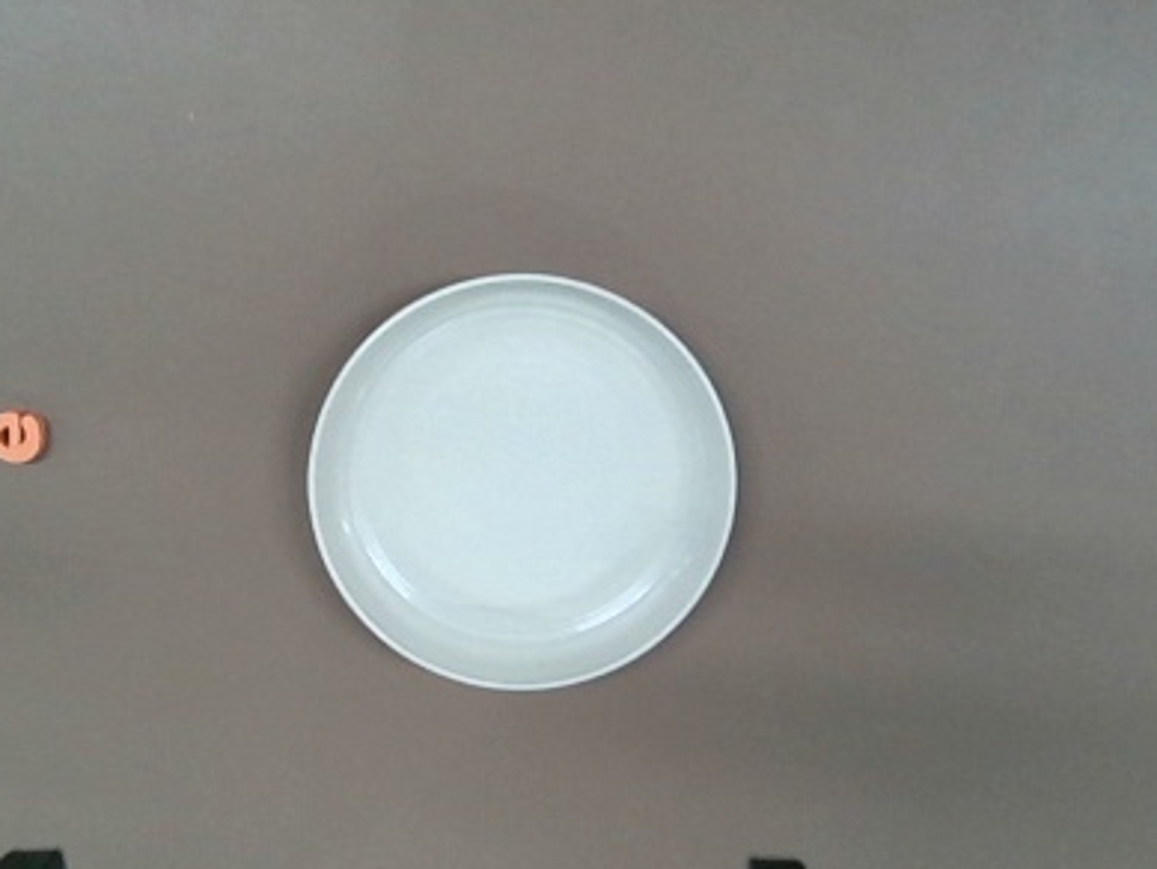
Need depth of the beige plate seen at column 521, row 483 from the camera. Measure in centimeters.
55.5
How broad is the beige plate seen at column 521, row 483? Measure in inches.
7.8
